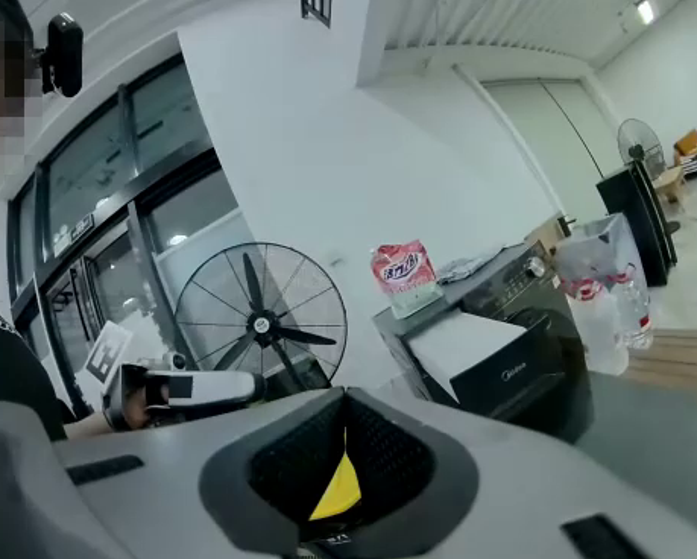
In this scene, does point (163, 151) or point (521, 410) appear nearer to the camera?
point (521, 410)

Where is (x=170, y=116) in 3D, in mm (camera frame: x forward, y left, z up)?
(1779, 1899, 1765)

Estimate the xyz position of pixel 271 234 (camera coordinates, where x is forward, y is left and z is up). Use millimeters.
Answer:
(1343, 471, 274)

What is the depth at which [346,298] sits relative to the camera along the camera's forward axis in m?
1.362

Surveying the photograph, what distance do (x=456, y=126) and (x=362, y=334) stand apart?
70.92 inches

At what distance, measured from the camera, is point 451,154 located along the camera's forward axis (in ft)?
5.089

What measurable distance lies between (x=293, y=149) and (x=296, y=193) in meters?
0.340

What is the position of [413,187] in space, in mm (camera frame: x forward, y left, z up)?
(1479, -446, 627)

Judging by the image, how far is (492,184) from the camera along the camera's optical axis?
1.565 metres

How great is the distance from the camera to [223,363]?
0.877 metres

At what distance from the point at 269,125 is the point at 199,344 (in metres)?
1.692

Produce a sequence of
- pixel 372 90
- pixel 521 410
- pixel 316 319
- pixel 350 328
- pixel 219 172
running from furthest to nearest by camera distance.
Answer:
pixel 219 172 → pixel 372 90 → pixel 350 328 → pixel 316 319 → pixel 521 410

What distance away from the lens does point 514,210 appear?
1563mm

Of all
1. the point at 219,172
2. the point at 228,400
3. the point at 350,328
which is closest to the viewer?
the point at 228,400

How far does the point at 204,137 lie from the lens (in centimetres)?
162.8

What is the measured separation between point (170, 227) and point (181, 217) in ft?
0.420

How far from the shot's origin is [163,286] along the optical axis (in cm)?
154.5

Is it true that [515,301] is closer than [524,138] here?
Yes

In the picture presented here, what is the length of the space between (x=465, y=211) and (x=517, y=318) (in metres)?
1.139

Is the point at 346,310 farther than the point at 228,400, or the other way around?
the point at 346,310

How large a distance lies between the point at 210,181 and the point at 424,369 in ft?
7.113

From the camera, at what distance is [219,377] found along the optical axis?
17.5cm

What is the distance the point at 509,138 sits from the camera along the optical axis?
1.663m
